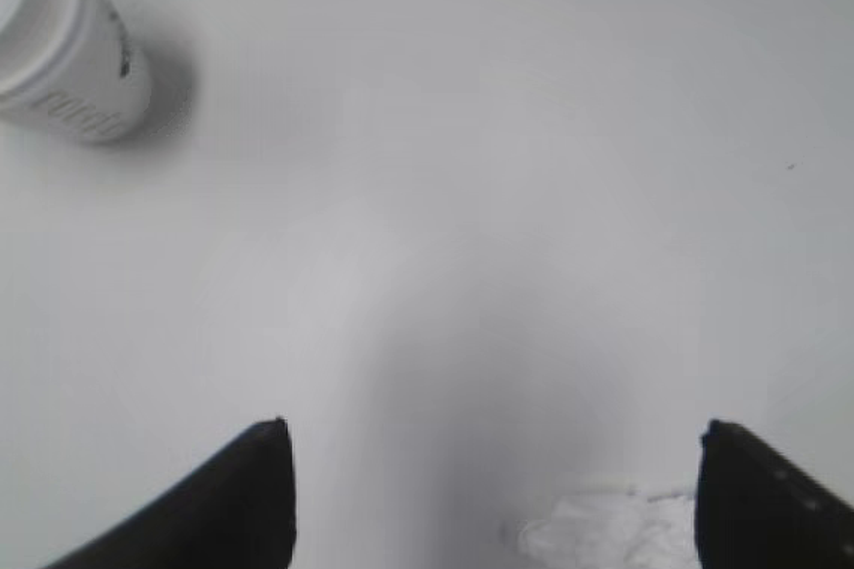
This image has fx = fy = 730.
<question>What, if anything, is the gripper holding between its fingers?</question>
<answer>The gripper is not visibly holding anything between its fingers.</answer>
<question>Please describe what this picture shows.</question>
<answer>The picture shows a pale grey surface with a white cylindrical container bearing lettering at the upper left, a crinkled whitish or clear item at the lower right, and two dark gripper fingers at the bottom edge.</answer>
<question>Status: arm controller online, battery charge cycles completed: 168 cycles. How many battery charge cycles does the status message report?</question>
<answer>168 cycles</answer>
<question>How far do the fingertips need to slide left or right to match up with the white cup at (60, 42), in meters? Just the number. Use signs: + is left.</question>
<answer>0.147</answer>
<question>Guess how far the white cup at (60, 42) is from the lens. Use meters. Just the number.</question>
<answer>0.253</answer>
